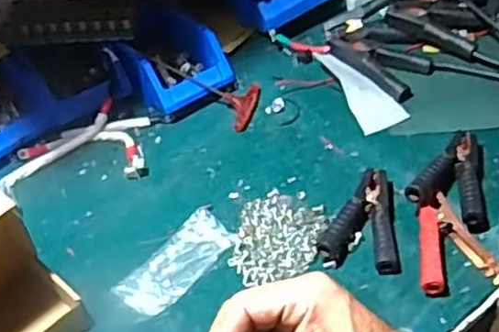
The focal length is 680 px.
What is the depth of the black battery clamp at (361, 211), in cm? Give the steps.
Edge pixels: (379, 169), (379, 275)
Physical span ≈ 11.9 cm
Apparent span = 275 − 169 = 106 px
Depth = focal length × physical span / apparent span = 680 × 11.9 / 106 = 76.3 cm
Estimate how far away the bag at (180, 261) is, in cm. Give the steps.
Edge pixels: (129, 309), (221, 223)
Physical span ≈ 14.1 cm
Apparent span = √((221 − 129)² + (309 − 223)²) = 126 px
Depth = focal length × physical span / apparent span = 680 × 14.1 / 126 = 76.1 cm
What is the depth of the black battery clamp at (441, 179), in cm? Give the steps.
Edge pixels: (470, 132), (470, 232)
Physical span ≈ 11.6 cm
Apparent span = 232 − 132 = 100 px
Depth = focal length × physical span / apparent span = 680 × 11.6 / 100 = 78.9 cm
